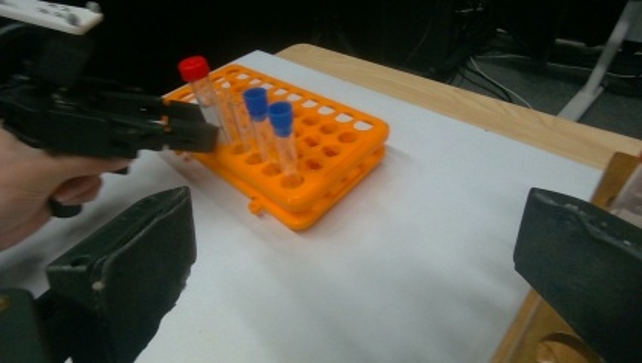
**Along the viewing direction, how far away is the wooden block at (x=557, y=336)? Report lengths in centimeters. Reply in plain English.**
12.2 centimeters.

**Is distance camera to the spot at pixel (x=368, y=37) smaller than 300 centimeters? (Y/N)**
Y.

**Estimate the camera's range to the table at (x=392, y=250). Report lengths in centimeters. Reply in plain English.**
Roughly 25.5 centimeters.

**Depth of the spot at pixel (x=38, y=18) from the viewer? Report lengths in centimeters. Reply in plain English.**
20.1 centimeters.

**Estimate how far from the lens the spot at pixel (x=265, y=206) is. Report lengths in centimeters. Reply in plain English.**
Looks like 27.7 centimeters.

